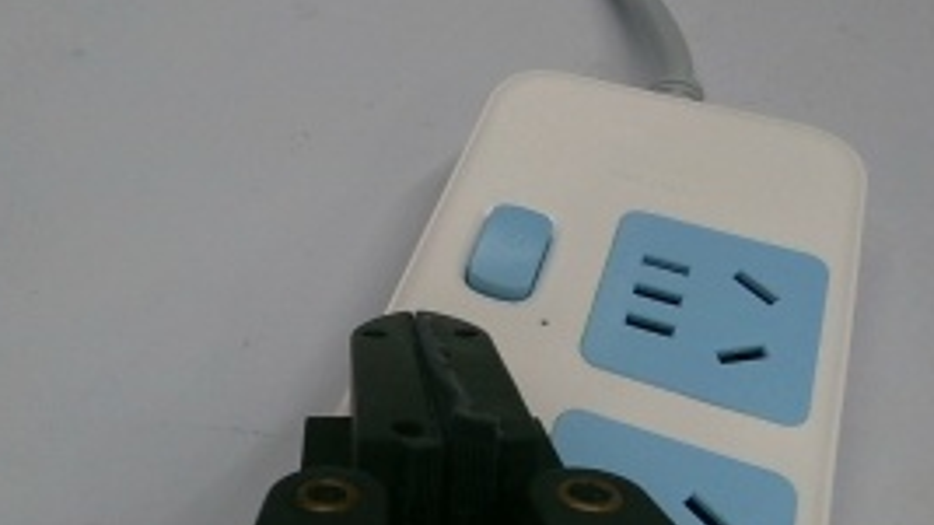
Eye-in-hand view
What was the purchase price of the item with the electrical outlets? The photo does not reveal its price.
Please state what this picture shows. The picture shows a black gripper in front of a white power strip with blue socket panels and a blue switch, resting on a plain grey surface.
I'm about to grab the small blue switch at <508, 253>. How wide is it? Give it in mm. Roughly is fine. 11
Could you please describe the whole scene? A white power strip with a blue rocker switch and blue socket panels lies on a plain, light grey surface, and a grey cable extends from its far end. The closed black jaws of a gripper enter from the bottom of the view and cover part of the strip.
